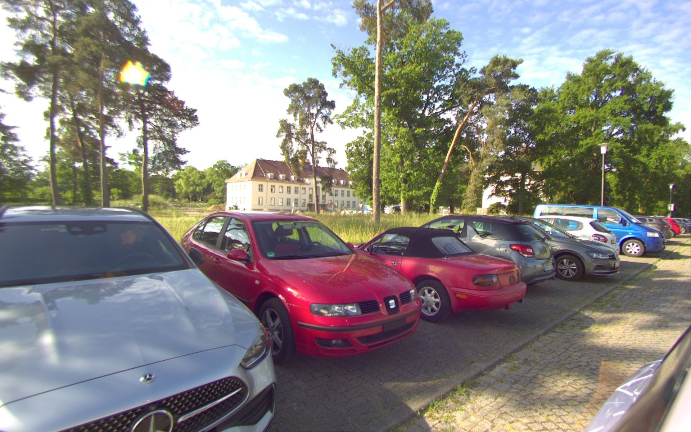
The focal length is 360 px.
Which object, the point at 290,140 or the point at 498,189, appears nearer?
the point at 498,189

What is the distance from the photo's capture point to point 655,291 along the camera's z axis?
23.6 ft

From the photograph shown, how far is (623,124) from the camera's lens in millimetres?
51066

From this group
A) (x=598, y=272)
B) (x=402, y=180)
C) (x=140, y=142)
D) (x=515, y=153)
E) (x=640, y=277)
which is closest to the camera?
(x=598, y=272)

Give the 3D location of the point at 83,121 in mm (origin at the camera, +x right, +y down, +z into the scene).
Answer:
(-32695, -10992, 45339)

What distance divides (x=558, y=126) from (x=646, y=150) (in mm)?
13370

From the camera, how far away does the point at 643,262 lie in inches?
463

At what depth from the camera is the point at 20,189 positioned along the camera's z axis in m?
77.0

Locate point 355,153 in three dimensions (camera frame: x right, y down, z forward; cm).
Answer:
(285, -1150, 7272)

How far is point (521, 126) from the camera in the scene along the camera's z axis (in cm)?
5607

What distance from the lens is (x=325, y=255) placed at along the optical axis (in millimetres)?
4162

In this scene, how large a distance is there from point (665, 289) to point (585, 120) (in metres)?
61.9

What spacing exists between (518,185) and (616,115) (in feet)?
58.5

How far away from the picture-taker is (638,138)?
193ft

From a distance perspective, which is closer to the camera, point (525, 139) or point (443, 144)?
point (443, 144)

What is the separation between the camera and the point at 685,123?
75.8 meters

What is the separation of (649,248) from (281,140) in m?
47.9

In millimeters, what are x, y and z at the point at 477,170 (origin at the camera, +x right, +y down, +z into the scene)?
(16362, -4769, 42817)

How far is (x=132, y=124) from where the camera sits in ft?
124

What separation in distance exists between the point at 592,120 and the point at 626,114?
7532 millimetres

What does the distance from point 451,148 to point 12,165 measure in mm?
87757

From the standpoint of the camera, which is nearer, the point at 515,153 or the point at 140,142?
the point at 140,142

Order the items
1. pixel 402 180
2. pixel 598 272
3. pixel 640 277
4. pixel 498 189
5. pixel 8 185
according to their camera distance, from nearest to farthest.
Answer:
pixel 598 272
pixel 640 277
pixel 402 180
pixel 498 189
pixel 8 185
